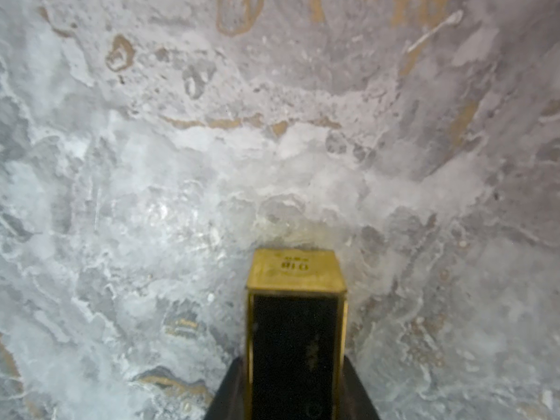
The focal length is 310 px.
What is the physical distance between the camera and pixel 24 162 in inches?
3.64

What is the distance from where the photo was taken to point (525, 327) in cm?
9.0

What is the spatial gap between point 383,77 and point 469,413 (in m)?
0.098

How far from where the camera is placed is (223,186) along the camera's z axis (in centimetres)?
8.8

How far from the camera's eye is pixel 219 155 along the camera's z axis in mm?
87

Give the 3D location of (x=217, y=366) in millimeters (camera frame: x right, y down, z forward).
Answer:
(-20, 46, 102)

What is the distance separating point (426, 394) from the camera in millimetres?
98

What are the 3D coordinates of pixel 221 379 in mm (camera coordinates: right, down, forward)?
(-18, 50, 103)

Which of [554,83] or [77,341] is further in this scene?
[77,341]

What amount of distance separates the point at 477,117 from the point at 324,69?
4.1cm

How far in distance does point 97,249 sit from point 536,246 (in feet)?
0.413

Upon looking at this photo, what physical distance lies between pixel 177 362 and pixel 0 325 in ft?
0.192

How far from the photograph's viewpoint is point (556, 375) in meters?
0.092

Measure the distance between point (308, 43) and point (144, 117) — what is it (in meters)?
0.047

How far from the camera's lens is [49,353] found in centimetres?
10.7

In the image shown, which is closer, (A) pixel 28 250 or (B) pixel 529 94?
(B) pixel 529 94

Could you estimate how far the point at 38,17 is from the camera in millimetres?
83

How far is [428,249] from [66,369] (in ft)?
0.393

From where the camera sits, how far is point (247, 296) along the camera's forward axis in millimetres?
75

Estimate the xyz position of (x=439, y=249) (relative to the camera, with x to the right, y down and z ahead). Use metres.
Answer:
(0.045, 0.010, 0.087)
